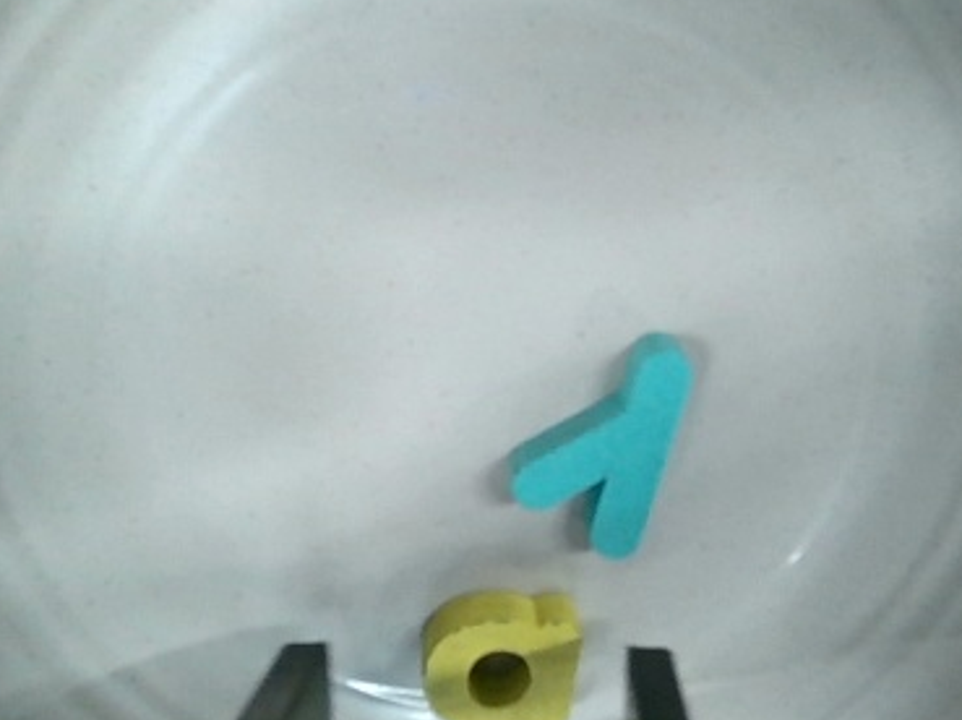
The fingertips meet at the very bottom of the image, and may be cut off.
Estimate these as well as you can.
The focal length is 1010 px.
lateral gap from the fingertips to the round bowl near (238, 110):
Left 31 mm.
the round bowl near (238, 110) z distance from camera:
134 mm.
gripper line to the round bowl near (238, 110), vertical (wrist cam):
Up 93 mm.
